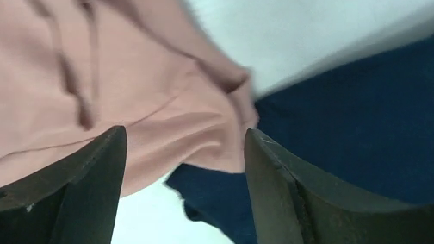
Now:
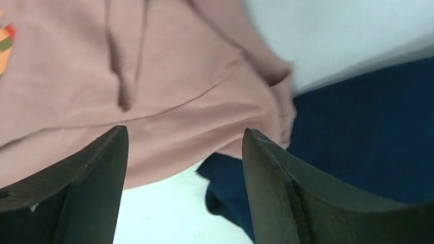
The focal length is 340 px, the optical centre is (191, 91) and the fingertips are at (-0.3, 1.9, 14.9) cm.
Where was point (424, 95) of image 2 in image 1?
[383, 89]
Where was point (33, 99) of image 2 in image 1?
out of view
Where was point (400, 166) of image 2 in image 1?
[369, 162]
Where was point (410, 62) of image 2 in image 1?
[367, 57]
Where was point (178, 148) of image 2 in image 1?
[146, 161]
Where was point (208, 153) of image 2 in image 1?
[176, 163]
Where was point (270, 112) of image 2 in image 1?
[230, 119]
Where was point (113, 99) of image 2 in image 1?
[73, 119]
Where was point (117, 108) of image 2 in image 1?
[79, 127]
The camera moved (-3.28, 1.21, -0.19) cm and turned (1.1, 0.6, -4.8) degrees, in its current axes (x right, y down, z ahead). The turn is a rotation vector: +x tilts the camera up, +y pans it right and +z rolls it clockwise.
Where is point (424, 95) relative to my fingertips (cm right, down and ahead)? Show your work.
Match in image 1: (383, 89)
Lens distortion: small
With the camera's turn undone = (383, 89) rotated by (-1.1, -0.6, 4.8) degrees = (378, 111)
Shift in x = 378 − 424 = -46 px
Pixels from centre = 378 − 191 = 187 px
Depth = (focal length × move right − pixels from centre × move ahead) ÷ shift = (340 × (-3.28) − 187 × (-0.19)) ÷ (-46) = (-1115.2 − (-35.53)) ÷ (-46) = -1079.67 ÷ (-46) = 23.5 cm
Right of the camera ≈ 16.3 cm
Down from the camera ≈ 0.3 cm
Offset = (right, down, depth) − fingertips = (16.3, 0.3, 23.5) − (-0.3, 1.9, 14.9) = (16.6, -1.6, 8.6) cm
Would the fingertips close on that exact spot? no
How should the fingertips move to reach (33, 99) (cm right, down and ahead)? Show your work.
Match in image 1: out of view, so can't triangulate
Depth ≈ 25.1 cm
Right of the camera = (x − centre x) × depth ÷ focal length = (33 − 191) × 25.1 ÷ 340 = -11.7 cm
Down from the camera = (y − centre y) × depth ÷ focal length = (99 − 91) × 25.1 ÷ 340 = 0.6 cm
Offset = (right, down, depth) − fingertips = (-11.7, 0.6, 25.1) − (-0.3, 1.9, 14.9) = (-11.4, -1.3, 10.2) cm
Would the fingertips close on that exact spot? no
